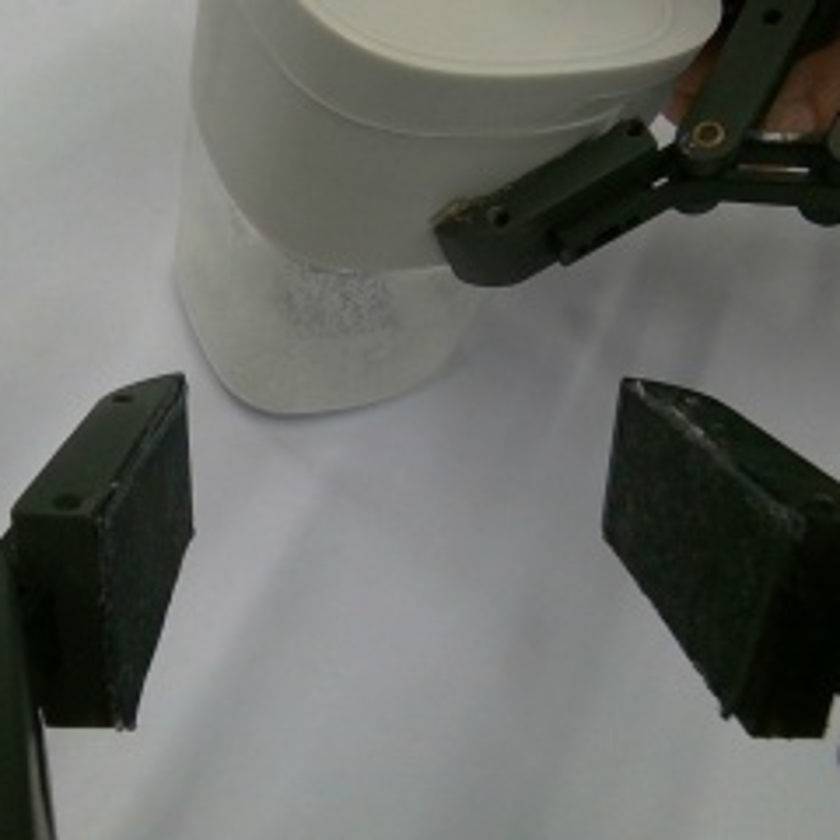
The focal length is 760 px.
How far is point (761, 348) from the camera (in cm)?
26.2
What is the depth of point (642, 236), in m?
0.272
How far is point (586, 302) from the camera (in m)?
0.252
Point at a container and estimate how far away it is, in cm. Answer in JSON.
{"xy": [379, 106], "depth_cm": 12.4}
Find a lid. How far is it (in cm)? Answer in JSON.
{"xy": [470, 68], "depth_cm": 11.8}
